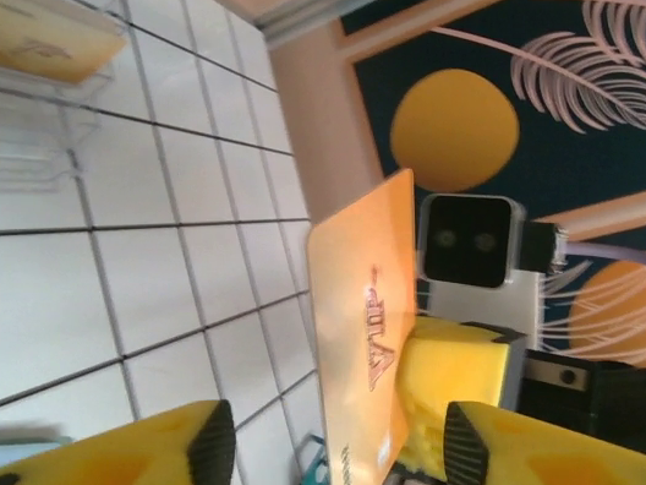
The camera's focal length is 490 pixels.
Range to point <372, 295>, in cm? 11.7 cm, roughly.
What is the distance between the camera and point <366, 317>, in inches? It's about 4.6 in away.
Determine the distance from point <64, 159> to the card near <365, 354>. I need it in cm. roughly 32.7 cm
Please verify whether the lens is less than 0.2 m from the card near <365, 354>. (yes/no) yes
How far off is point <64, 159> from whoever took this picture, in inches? Estimated at 14.2 in.
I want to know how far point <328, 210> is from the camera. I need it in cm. It's roughly 78.4 cm from the lens.
